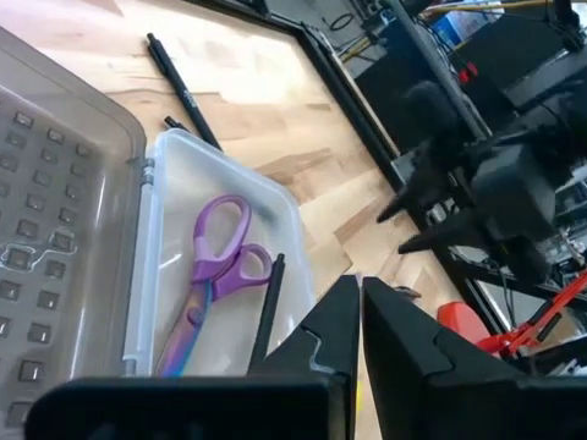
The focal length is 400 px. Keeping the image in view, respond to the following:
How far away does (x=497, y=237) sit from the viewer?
0.296 metres

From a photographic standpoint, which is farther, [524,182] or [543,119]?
[543,119]

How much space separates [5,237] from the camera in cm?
19.9

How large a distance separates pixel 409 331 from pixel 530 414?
0.037m

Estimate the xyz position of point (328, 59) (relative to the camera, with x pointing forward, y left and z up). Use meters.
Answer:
(0.732, -0.066, 0.297)

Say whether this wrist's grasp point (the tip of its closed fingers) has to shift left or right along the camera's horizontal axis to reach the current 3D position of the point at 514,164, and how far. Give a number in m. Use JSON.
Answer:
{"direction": "right", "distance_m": 0.122}

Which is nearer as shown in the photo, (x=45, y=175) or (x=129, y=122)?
(x=45, y=175)

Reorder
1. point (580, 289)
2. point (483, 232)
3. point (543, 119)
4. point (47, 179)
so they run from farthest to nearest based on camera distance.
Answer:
point (580, 289), point (483, 232), point (543, 119), point (47, 179)

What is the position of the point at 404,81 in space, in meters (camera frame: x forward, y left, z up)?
(1.004, -0.287, 0.358)

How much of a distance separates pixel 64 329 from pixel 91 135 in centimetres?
12.3

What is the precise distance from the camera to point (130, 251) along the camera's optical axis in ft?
0.752

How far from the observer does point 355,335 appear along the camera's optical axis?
2.80 inches

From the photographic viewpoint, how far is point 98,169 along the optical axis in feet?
0.831

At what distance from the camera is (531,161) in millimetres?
255

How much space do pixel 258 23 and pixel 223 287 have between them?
18.29 inches

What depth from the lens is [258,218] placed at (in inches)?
14.09

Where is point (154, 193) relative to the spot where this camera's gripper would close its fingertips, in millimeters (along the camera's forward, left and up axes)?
(132, 100, 36)

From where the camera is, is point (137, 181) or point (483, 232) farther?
point (483, 232)

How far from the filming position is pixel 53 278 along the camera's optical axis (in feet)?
0.676

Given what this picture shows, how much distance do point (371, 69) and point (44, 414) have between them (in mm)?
1122

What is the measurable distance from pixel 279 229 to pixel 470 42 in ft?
3.780

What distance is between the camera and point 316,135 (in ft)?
1.811

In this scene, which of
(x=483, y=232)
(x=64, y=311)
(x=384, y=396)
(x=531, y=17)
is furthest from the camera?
(x=531, y=17)

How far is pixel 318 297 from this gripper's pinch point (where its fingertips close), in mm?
265

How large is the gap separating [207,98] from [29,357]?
0.279m

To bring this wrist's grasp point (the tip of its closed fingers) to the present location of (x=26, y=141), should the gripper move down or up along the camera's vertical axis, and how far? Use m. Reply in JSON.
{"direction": "up", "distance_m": 0.064}

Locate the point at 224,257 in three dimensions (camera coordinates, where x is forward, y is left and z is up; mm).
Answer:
(286, 48, -27)
